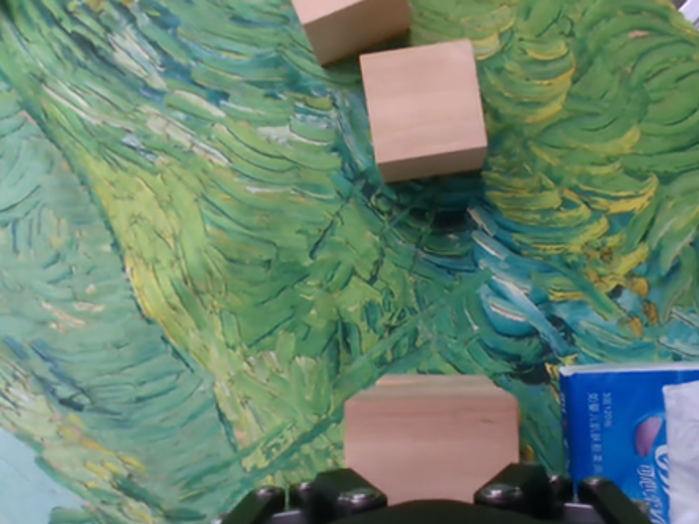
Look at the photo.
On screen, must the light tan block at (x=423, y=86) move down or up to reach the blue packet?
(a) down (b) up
a
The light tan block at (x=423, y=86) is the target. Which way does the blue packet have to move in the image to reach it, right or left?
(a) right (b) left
b
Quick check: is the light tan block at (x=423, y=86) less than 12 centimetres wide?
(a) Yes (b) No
a
